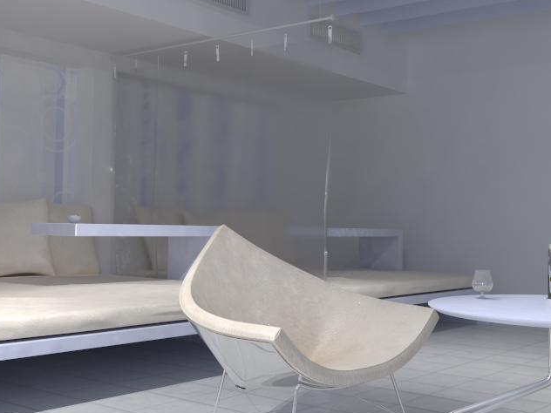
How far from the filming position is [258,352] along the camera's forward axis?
7.42 feet

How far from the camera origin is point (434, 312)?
2761 mm

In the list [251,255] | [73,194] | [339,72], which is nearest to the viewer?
[251,255]

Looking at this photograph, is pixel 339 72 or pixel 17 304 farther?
pixel 339 72

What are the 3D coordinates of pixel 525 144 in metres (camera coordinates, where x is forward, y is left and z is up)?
(6.32, -2.08, 0.52)

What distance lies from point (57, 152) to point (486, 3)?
3.34 metres

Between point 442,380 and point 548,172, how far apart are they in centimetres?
297

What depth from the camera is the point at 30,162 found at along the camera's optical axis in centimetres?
551

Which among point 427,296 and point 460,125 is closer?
point 427,296

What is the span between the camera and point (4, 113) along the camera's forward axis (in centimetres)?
537

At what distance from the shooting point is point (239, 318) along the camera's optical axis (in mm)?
2758

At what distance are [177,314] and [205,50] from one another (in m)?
2.57

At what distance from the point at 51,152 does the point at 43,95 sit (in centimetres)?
40

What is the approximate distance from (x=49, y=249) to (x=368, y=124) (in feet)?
11.2

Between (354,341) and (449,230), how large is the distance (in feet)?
13.5

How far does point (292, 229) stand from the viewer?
4.60 metres

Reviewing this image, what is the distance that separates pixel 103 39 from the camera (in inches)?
210

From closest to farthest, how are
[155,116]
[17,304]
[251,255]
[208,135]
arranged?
[251,255] < [17,304] < [208,135] < [155,116]

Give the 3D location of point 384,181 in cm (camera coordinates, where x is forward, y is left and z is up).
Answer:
(720, -103, 23)

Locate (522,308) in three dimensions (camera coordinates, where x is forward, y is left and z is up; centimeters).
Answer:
(216, -70, -29)

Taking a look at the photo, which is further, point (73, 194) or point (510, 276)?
point (510, 276)

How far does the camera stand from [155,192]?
5.40 metres

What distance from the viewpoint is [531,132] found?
628 centimetres
